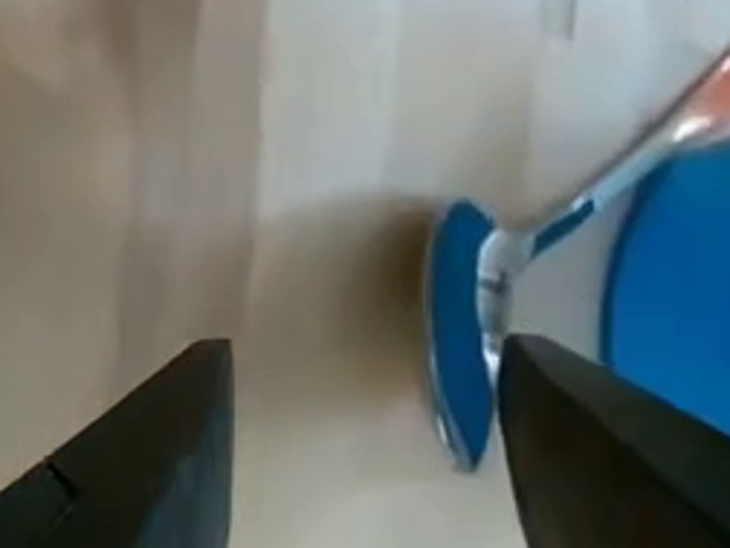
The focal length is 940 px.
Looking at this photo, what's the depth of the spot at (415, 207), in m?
0.193 metres
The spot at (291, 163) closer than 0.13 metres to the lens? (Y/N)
N
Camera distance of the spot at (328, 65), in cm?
17.4 centimetres
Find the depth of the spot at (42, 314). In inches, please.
5.3 inches
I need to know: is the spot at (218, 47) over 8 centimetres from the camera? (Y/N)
Y
